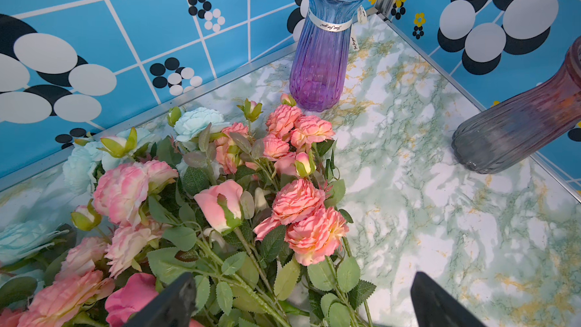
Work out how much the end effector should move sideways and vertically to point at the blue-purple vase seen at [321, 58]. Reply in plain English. Just 3.5 cm right and 6.3 cm up.
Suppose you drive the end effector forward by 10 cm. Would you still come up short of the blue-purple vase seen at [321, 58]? Yes.
